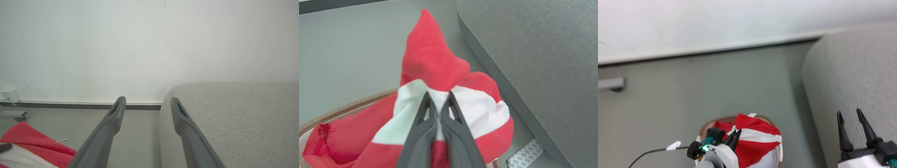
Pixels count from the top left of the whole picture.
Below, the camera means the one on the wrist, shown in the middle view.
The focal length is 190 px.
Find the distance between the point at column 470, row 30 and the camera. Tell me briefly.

The estimated depth of the point at column 470, row 30 from the camera is 51.1 centimetres.

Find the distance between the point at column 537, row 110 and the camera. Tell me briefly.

The estimated depth of the point at column 537, row 110 from the camera is 42.3 centimetres.

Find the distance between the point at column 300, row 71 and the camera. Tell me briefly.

The estimated depth of the point at column 300, row 71 from the camera is 43.5 centimetres.

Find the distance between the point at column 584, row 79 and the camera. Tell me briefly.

The estimated depth of the point at column 584, row 79 from the camera is 32.4 centimetres.

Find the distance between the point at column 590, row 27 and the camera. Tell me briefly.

The estimated depth of the point at column 590, row 27 from the camera is 30.5 centimetres.

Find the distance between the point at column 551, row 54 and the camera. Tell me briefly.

The estimated depth of the point at column 551, row 54 from the camera is 35.4 centimetres.

